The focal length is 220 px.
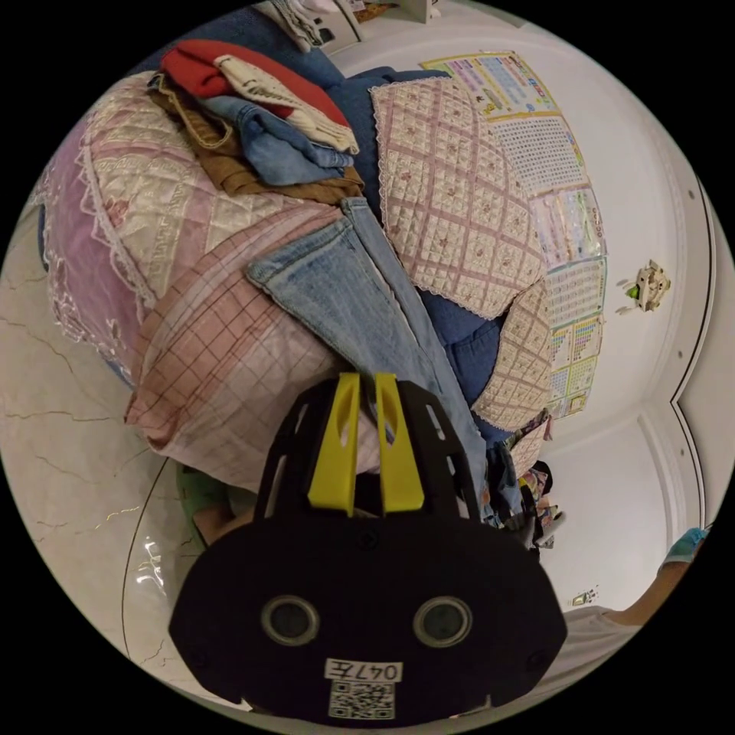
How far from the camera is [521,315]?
1096 mm

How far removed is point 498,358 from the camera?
119.3 centimetres

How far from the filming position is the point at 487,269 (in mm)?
867

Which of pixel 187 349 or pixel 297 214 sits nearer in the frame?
pixel 187 349

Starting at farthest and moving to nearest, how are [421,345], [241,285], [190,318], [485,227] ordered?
[485,227] → [421,345] → [241,285] → [190,318]

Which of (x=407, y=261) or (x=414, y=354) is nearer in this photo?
(x=414, y=354)

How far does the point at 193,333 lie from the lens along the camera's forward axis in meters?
0.153

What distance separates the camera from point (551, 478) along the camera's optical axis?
7.931 ft

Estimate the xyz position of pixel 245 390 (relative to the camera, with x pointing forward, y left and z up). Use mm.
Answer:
(187, 118, -16)

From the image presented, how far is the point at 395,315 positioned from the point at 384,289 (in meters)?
0.064

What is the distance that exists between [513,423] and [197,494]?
2.132m

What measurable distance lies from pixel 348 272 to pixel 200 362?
0.877 feet

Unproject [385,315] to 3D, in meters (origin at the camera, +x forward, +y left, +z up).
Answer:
(0.426, -0.033, 0.117)

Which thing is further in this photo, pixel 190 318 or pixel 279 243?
pixel 279 243

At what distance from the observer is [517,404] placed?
1462 millimetres

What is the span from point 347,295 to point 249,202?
20.0cm

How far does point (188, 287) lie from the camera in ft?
0.483

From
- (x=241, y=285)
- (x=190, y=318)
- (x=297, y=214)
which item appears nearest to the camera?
(x=190, y=318)

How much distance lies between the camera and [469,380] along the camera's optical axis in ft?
4.214

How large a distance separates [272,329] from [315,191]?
351mm

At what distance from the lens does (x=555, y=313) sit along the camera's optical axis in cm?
148.7

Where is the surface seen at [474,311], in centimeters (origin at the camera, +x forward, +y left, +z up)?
(98.4, -52.5, 30.9)

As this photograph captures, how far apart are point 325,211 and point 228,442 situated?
0.441m
